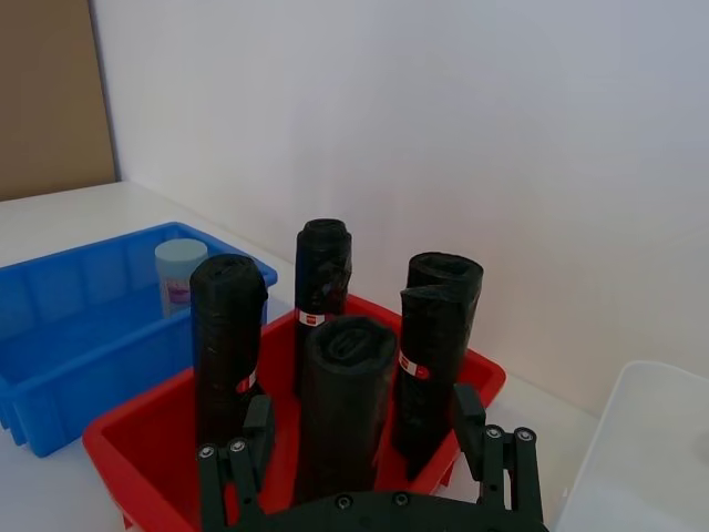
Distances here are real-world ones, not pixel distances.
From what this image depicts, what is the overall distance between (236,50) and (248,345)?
0.435m

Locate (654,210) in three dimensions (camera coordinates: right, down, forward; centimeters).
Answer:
(22.6, -4.2, 32.4)

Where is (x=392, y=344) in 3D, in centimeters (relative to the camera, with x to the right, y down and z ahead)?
(1.9, 3.6, 20.4)

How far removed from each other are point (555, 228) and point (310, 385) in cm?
27.5

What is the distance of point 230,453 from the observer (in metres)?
0.139

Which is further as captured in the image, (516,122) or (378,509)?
(516,122)

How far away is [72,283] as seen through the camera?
437 mm

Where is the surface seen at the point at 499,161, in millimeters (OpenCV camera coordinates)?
(129, -93, 385)

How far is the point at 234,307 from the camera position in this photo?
0.236m

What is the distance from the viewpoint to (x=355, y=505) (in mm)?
111

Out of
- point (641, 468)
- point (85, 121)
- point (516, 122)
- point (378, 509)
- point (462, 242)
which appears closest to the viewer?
point (378, 509)

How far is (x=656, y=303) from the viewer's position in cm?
34.3

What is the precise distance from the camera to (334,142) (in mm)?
493

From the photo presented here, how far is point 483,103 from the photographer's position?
0.377 m

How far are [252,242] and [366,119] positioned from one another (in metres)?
0.278

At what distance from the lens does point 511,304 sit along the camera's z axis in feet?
1.385

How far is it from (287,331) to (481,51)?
0.287 m

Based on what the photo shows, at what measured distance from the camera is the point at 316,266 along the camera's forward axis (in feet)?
1.029

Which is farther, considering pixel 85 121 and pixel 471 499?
pixel 85 121

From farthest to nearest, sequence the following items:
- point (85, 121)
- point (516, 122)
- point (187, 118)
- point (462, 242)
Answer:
point (85, 121), point (187, 118), point (462, 242), point (516, 122)

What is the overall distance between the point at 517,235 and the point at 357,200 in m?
0.184

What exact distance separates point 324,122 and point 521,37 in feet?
0.737

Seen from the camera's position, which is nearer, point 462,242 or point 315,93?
point 462,242
